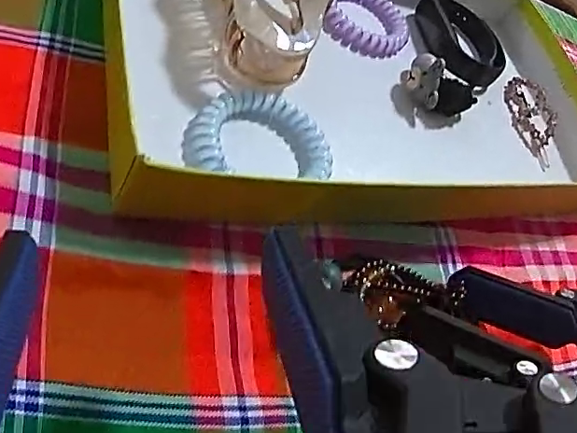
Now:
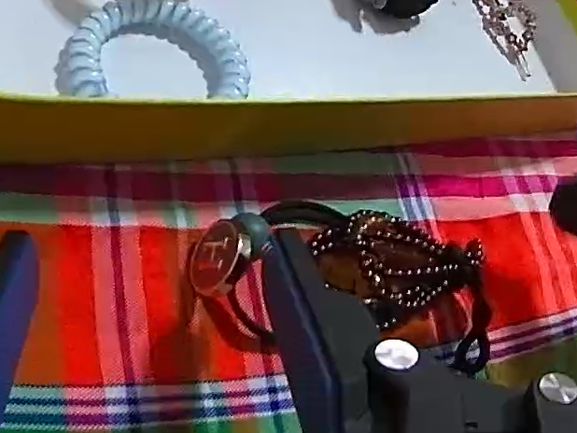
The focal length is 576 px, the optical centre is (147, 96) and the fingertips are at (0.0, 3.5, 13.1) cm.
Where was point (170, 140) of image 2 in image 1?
[273, 208]
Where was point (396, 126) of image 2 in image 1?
[441, 206]
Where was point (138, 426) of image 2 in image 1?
[247, 428]
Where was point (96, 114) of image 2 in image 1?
[234, 187]
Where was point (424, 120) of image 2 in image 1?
[463, 202]
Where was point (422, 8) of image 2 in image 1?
[464, 107]
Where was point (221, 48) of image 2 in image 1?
[310, 137]
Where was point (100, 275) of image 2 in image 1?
[218, 311]
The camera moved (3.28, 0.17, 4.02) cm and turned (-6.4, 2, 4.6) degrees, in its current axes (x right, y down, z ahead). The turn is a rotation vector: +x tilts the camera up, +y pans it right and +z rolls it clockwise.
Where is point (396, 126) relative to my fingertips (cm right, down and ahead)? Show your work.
Match in image 1: (441, 206)
Lens distortion: too large to triangulate
Depth ≈ 16.6 cm
Right of the camera ≈ 7.7 cm
Down from the camera ≈ 0.9 cm
Offset = (right, down, depth) - fingertips = (7.7, 0.9, 16.6) - (0.0, 3.5, 13.1) = (7.7, -2.6, 3.5) cm
Would closing now pinch that exact spot? no
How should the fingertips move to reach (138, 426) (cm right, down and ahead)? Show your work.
Match in image 1: (247, 428)
Lens distortion: too large to triangulate
Depth ≈ 11.7 cm
Right of the camera ≈ -0.2 cm
Down from the camera ≈ 7.6 cm
Offset = (right, down, depth) - fingertips = (-0.2, 7.6, 11.7) - (0.0, 3.5, 13.1) = (-0.2, 4.1, -1.4) cm
Would closing now pinch that exact spot? no
